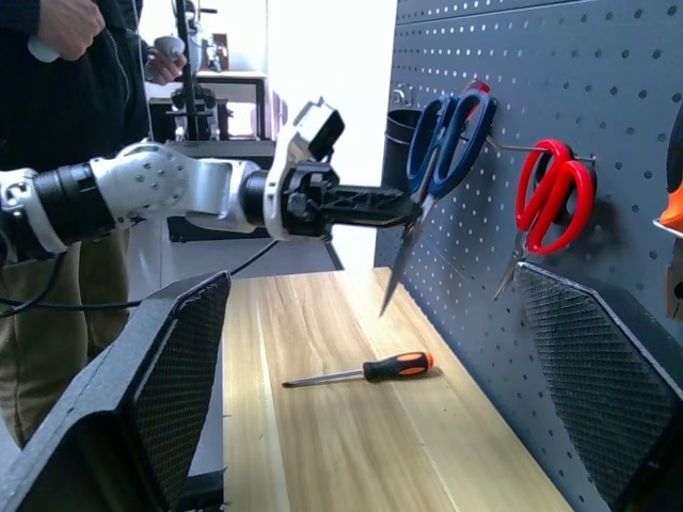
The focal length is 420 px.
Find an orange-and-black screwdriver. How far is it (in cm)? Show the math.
Location: (413, 363)
Edges: (283, 385), (432, 360)
Span in the image = √((432 − 283)² + (385 − 360)²) = 151 px
Actual span ≈ 17.9 cm
Distance from the camera = focal length × actual span ÷ span in the image = 420 × 17.9 ÷ 151 = 49.8 cm
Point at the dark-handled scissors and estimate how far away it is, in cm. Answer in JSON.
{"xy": [568, 175], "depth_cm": 29.2}
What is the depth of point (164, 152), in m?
0.340
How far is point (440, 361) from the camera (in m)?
0.533
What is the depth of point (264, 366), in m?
0.519
